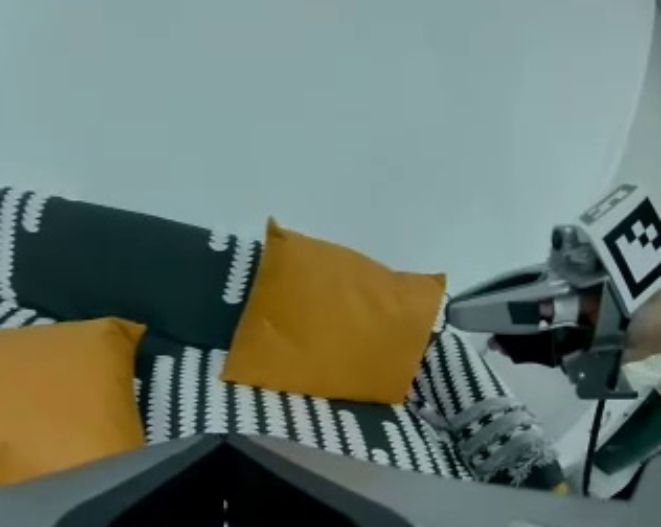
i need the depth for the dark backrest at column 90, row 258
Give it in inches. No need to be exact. 23 in
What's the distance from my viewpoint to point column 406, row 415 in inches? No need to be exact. 35 in
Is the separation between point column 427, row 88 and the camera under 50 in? yes
